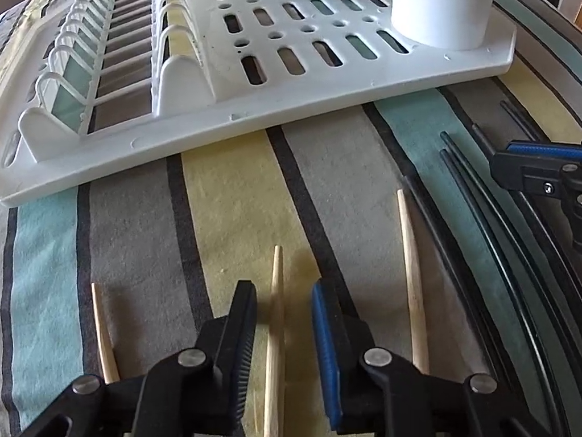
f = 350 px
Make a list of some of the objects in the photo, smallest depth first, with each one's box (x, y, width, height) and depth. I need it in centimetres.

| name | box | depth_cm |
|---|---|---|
| wooden chopstick | [397, 189, 33, 185] | 11.0 |
| black chopstick | [402, 172, 122, 230] | 12.3 |
| black chopstick | [500, 99, 50, 43] | 17.5 |

